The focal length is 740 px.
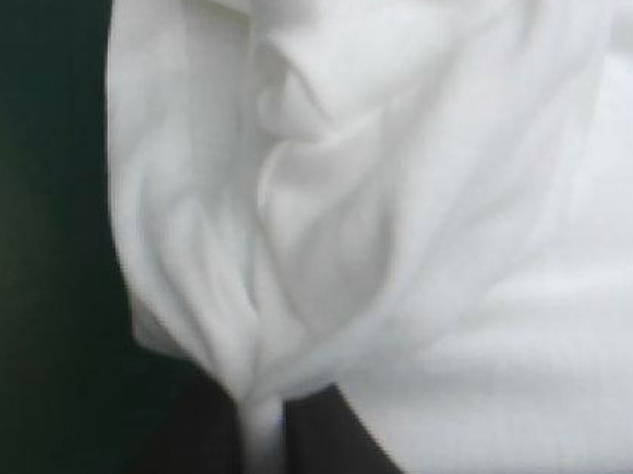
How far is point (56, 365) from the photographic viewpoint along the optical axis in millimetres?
175

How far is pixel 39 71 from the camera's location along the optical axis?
0.158 meters

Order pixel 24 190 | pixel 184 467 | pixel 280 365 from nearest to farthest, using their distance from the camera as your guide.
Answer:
pixel 184 467 → pixel 280 365 → pixel 24 190

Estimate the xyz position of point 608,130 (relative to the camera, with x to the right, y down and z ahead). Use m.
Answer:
(0.062, -0.023, 0.163)

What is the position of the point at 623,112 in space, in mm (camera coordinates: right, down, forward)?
(65, -27, 164)

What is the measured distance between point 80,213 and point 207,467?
9.9 cm

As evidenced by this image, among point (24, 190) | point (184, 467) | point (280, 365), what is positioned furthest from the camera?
point (24, 190)

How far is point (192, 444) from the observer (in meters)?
0.087

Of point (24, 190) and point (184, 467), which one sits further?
point (24, 190)

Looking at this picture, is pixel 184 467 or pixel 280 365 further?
pixel 280 365

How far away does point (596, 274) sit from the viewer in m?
0.161

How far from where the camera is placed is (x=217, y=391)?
100mm

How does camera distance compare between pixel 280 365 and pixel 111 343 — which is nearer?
pixel 280 365

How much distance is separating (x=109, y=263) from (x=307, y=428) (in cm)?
9.3

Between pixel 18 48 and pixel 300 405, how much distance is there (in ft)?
0.351

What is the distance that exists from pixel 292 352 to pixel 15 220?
0.088 metres

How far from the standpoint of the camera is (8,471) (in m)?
0.181

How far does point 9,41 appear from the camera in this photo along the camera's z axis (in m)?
0.156

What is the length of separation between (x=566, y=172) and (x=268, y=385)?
89 millimetres

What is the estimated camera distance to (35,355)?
0.572ft

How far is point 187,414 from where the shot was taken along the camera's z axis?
93mm

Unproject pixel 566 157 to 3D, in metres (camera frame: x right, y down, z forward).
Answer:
(0.052, -0.017, 0.159)
